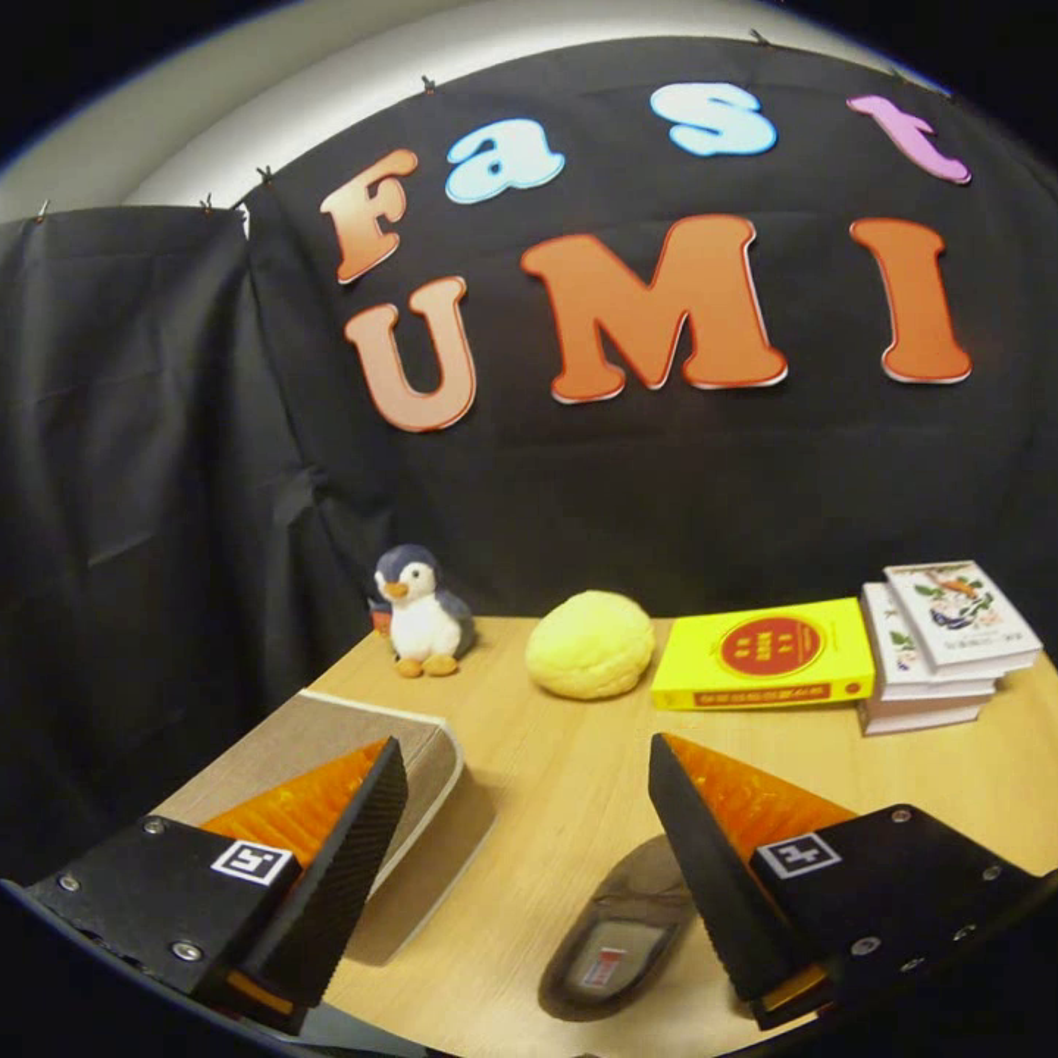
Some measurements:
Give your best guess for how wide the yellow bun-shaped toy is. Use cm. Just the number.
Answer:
16.5
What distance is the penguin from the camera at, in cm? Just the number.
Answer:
73.2
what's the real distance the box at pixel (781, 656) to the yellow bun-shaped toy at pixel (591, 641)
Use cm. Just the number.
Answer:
24.2
